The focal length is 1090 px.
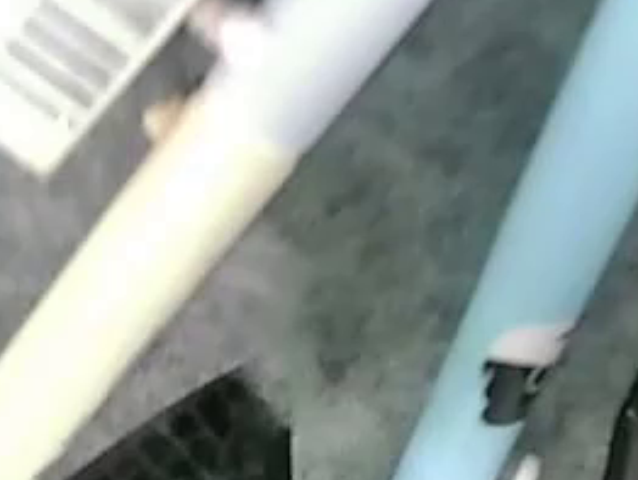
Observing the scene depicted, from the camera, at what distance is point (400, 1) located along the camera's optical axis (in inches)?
4.01

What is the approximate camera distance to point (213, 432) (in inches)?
4.56

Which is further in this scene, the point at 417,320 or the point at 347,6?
the point at 417,320

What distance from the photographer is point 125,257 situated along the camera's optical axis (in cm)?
11.5

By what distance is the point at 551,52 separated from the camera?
10.8 cm

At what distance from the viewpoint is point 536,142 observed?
112 mm

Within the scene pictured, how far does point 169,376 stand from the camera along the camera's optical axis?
12.9 centimetres

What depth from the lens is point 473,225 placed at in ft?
0.385

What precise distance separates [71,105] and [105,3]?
10 mm

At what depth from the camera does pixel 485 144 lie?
0.113 m

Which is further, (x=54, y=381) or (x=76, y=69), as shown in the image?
(x=54, y=381)

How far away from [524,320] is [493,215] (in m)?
0.012

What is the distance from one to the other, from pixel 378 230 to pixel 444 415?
0.074 ft

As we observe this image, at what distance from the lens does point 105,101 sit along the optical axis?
0.101m

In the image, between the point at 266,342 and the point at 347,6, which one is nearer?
the point at 347,6

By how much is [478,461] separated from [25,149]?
5.9 centimetres

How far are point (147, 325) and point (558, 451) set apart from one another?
5.0 centimetres

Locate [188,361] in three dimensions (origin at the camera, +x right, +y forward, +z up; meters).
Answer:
(-0.015, 0.128, -0.014)

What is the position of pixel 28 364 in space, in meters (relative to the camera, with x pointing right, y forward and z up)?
(-0.032, 0.123, -0.014)

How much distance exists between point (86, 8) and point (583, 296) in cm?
5.8

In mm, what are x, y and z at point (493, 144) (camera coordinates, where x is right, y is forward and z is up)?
(18, 113, 10)
